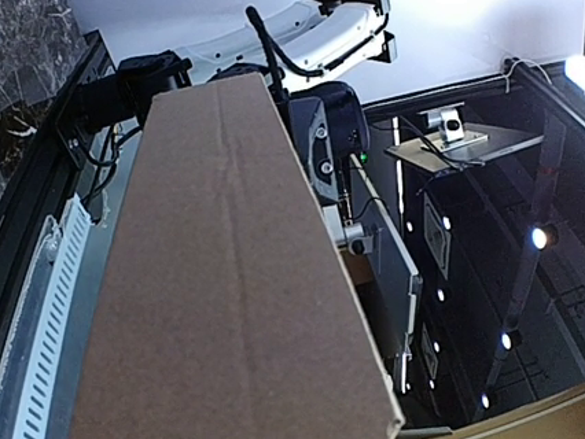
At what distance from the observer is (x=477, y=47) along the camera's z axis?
0.814 meters

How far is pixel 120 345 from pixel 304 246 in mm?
42

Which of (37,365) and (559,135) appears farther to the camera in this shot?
(559,135)

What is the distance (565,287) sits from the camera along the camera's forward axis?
3.540m

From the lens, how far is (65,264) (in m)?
0.423

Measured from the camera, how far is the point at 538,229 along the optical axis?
3536mm

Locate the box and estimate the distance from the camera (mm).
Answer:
[221, 298], 89 mm

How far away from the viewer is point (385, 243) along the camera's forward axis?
80.2 centimetres

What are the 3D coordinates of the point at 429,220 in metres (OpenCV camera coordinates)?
(1.540, 0.009, 5.167)

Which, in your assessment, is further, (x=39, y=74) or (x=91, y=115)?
(x=91, y=115)

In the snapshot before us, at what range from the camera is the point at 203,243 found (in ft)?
0.337

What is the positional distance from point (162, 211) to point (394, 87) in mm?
802

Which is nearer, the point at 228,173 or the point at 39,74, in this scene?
the point at 228,173

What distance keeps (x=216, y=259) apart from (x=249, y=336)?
2.3cm

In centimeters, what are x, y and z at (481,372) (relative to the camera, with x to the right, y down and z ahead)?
(211.2, 166.5, 475.0)

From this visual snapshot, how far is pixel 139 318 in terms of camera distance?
85 mm

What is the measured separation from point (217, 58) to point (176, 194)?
0.439m

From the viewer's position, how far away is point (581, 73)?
663 mm
